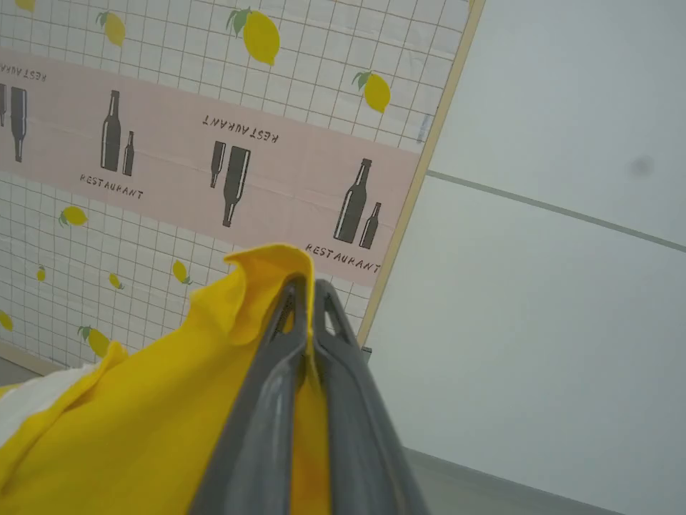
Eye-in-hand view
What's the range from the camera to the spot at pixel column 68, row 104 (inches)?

29.4 inches.

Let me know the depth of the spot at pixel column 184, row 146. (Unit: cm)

75.8 centimetres.

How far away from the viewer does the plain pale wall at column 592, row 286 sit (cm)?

97.0 centimetres.

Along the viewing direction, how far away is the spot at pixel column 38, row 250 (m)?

0.853 metres.

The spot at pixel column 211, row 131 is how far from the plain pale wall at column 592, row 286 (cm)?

100.8 centimetres.

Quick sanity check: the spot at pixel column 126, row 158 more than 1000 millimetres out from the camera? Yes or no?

No.

